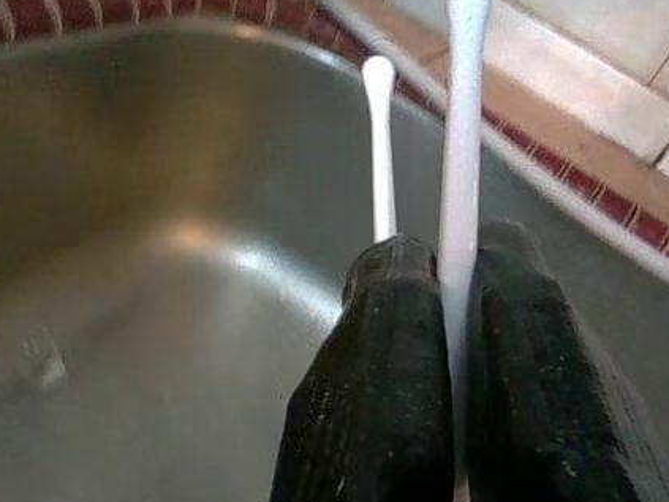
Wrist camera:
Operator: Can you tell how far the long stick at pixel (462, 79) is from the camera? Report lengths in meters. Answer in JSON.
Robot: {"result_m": 0.088}
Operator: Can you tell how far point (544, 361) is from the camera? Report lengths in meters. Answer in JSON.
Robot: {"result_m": 0.061}
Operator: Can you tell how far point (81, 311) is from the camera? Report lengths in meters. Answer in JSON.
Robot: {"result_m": 0.317}
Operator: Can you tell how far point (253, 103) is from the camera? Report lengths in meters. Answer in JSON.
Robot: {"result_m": 0.320}
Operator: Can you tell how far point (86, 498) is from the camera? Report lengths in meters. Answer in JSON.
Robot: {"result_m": 0.270}
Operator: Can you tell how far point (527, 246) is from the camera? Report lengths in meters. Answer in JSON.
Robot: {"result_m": 0.081}
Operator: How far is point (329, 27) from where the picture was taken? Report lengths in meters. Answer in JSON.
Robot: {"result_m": 0.317}
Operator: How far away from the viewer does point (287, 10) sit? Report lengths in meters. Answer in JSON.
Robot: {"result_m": 0.316}
